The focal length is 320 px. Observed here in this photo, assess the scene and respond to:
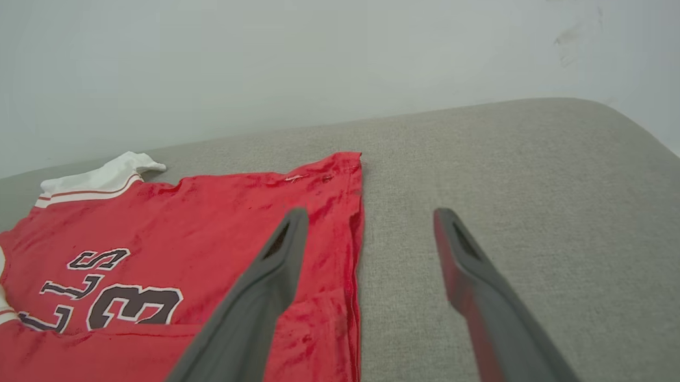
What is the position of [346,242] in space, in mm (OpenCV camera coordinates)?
(5, 43, 260)

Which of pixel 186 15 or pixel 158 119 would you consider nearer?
pixel 186 15

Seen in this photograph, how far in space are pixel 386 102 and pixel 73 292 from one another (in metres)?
0.540

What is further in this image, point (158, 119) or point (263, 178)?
point (158, 119)

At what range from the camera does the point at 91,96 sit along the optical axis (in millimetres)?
669

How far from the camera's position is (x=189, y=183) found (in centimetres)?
37.8

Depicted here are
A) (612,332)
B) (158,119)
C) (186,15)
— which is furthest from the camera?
(158,119)

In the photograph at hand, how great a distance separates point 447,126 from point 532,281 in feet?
0.779

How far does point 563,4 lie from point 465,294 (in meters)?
0.632

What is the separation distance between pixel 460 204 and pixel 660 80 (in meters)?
0.617

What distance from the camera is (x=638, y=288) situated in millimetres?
197

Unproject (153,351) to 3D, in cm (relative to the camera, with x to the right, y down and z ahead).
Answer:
(-13.5, 11.7, 23.4)

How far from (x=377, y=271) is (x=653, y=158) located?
0.313m

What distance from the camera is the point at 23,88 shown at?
66.9 cm

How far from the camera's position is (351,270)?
0.793ft

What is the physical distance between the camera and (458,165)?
0.327m

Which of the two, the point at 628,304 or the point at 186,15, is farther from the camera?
the point at 186,15

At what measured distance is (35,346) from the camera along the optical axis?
25.8 cm

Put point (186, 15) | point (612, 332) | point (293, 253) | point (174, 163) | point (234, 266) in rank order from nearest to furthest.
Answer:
point (293, 253)
point (612, 332)
point (234, 266)
point (174, 163)
point (186, 15)

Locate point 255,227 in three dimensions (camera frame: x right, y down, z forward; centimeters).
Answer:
(-7.9, 3.5, 30.7)

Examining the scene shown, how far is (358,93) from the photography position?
0.617 meters

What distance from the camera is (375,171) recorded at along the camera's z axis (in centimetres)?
34.3
